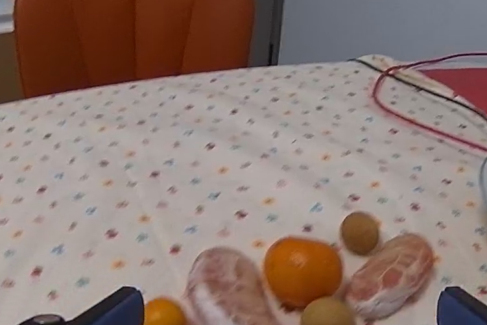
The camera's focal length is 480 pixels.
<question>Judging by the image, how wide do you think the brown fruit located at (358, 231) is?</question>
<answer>Approx. 2.5 centimeters</answer>
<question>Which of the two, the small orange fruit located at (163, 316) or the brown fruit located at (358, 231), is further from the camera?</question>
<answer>The brown fruit</answer>
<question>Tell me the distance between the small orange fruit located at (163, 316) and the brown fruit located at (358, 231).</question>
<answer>Approx. 13.5 centimeters</answer>
